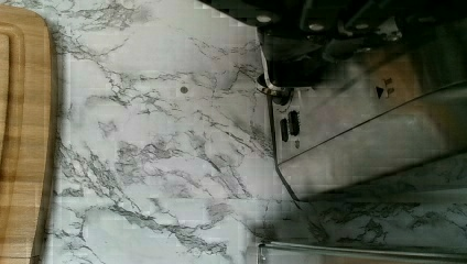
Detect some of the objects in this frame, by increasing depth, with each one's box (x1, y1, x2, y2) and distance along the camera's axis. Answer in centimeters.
silver metal appliance: [270, 20, 467, 200]; 15.0 cm
wooden cutting board: [0, 6, 56, 264]; 22.8 cm

